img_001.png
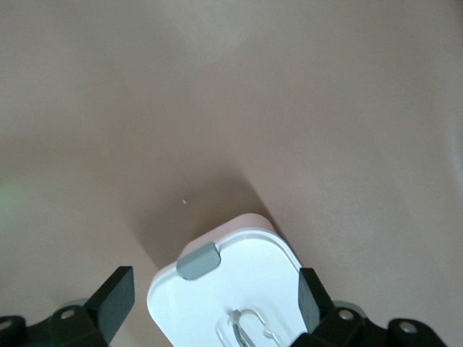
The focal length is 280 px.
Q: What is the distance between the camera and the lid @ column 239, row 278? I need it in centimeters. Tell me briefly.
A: Its depth is about 40.3 centimetres.
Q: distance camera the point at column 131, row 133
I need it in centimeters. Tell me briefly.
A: Roughly 51.8 centimetres from the viewpoint.
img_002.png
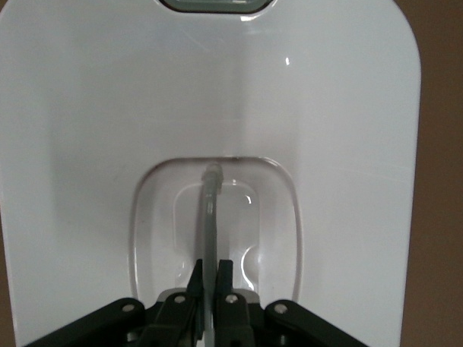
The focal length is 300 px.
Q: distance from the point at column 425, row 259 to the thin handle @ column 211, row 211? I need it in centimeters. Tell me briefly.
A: 16.9 centimetres or so.
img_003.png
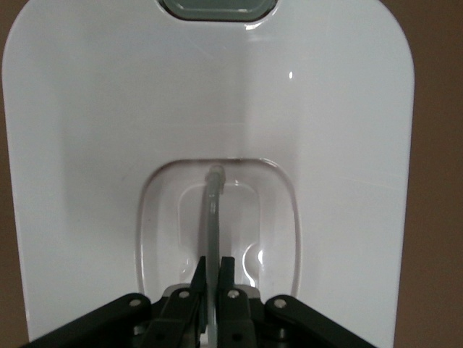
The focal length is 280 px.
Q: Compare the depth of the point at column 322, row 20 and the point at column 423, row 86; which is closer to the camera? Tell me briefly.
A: The point at column 322, row 20 is the nearer one.
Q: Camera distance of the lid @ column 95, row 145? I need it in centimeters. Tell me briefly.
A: That's 17.2 centimetres.
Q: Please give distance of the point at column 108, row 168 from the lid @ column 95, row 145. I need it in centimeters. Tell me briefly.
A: Roughly 1.6 centimetres in a straight line.
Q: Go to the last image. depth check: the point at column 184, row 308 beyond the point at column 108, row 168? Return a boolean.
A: False
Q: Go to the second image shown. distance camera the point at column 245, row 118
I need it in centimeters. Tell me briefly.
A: That's 16.4 centimetres.
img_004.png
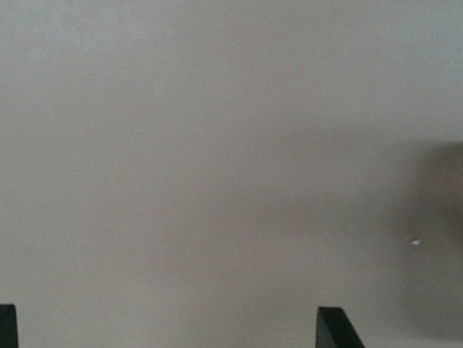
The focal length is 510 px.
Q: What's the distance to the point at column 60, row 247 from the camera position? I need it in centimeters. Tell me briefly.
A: The depth is 63.7 centimetres.
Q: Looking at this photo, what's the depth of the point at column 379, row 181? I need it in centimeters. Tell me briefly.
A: Around 63.8 centimetres.
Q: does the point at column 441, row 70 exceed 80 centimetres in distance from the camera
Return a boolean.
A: False
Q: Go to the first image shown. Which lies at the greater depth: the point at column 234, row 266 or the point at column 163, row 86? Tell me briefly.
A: It would be the point at column 163, row 86.
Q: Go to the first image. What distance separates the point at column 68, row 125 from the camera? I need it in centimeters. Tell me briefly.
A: The depth is 51.9 centimetres.
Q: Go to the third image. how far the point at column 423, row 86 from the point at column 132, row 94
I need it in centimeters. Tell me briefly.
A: About 19.5 centimetres.
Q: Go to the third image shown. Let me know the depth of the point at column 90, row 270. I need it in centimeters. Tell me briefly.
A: The depth is 18.1 centimetres.
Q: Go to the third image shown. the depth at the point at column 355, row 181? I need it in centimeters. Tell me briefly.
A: 18.0 centimetres, roughly.
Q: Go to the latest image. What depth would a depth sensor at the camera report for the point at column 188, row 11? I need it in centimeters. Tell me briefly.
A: Estimated at 58.4 centimetres.
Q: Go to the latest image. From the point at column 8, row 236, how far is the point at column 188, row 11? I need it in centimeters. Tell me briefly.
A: The distance is about 36.0 centimetres.
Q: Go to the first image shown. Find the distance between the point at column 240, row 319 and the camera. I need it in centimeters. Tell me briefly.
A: That's 42.2 centimetres.
